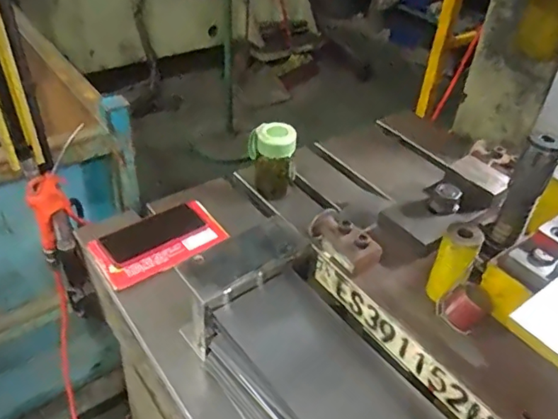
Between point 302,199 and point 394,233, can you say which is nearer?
point 394,233

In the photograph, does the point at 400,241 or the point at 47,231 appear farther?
the point at 47,231

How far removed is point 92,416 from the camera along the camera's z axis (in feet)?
5.538

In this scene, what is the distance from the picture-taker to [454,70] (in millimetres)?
1327

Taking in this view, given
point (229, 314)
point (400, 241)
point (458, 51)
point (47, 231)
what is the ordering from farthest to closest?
point (458, 51) → point (47, 231) → point (400, 241) → point (229, 314)

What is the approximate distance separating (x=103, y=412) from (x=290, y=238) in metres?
1.325

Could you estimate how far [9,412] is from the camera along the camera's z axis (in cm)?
144.5

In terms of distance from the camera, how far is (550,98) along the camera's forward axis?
99.9 cm

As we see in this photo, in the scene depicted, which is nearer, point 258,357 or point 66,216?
point 258,357

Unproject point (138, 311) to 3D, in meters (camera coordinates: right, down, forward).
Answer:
(-0.249, 0.180, 0.928)

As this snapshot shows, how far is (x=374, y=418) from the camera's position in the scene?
53.0cm

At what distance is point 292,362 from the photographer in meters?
0.589

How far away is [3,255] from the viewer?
123.3 cm

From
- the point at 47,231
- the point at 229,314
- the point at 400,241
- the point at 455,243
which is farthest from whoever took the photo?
the point at 47,231

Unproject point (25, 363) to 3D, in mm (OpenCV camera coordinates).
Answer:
(-680, 413, 1408)

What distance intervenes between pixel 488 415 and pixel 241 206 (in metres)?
0.554

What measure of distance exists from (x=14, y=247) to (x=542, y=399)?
3.770 ft

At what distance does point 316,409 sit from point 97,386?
1.255 metres

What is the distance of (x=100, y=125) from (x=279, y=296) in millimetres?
634

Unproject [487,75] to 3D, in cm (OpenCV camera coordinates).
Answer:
(42.8, -27.6, 107.7)

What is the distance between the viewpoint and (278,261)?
0.653m

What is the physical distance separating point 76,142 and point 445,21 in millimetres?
885

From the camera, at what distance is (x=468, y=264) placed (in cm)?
56.8
